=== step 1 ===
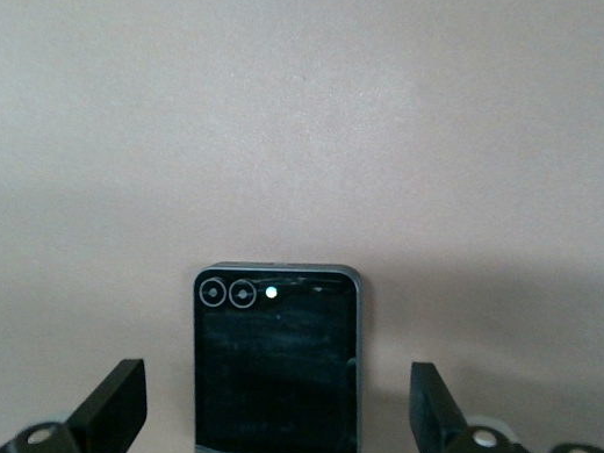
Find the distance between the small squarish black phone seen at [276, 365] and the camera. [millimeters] 189mm
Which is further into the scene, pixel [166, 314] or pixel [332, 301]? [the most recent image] pixel [166, 314]
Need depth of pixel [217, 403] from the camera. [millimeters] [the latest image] 195mm
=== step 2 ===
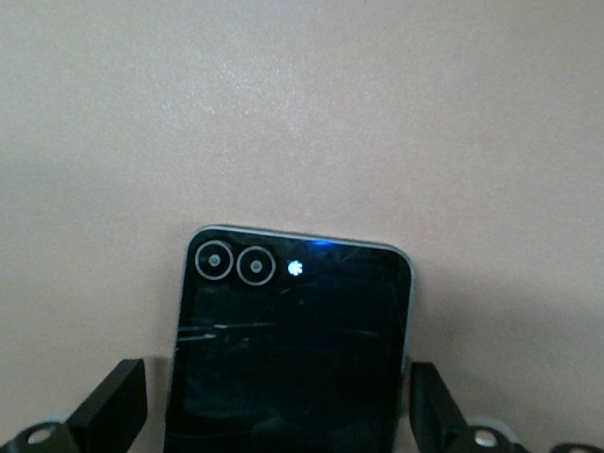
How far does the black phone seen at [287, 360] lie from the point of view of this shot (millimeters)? 139mm
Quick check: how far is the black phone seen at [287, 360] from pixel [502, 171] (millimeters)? 92mm
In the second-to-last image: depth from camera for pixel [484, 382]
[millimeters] 187mm
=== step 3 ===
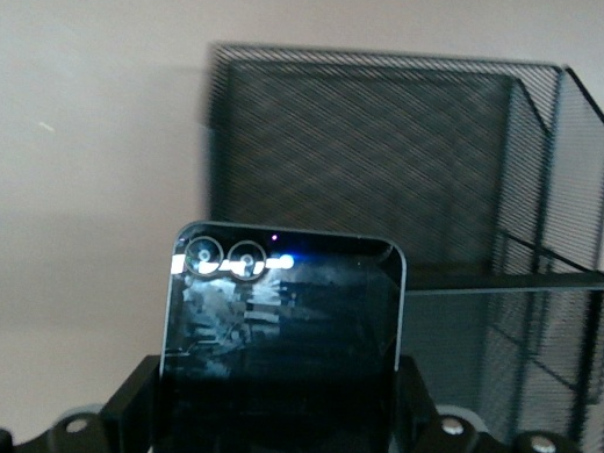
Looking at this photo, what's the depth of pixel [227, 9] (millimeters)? 336mm
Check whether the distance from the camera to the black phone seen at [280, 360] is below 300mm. yep
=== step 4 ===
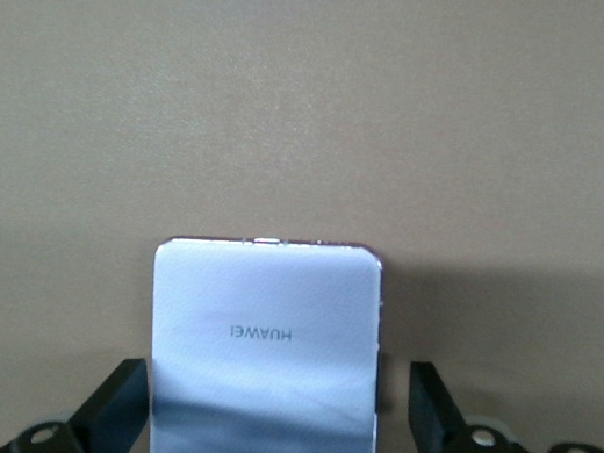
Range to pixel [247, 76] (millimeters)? 158mm
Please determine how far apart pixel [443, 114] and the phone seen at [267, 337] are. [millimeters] 96mm
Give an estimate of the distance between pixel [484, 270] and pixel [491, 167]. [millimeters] 36mm
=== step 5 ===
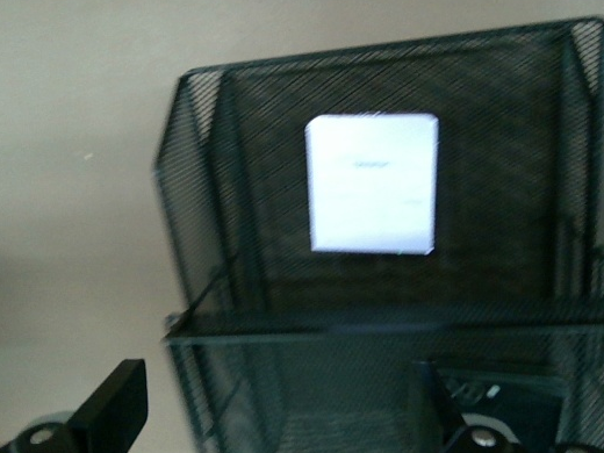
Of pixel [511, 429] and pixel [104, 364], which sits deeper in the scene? pixel [104, 364]
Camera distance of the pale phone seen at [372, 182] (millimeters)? 263mm
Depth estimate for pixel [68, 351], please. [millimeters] 463mm
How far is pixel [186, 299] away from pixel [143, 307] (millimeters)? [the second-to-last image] 28mm
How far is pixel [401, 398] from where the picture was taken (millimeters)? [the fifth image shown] 408mm
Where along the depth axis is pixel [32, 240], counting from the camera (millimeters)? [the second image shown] 163mm
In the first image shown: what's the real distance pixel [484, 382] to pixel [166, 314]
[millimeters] 145mm
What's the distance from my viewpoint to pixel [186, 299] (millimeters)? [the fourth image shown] 146mm
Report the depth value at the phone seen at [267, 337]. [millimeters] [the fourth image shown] 145mm
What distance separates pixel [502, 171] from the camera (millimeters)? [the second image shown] 146mm
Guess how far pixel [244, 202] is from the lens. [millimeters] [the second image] 155mm
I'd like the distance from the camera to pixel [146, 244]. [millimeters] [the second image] 159mm
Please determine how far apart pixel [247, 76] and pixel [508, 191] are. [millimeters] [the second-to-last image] 99mm
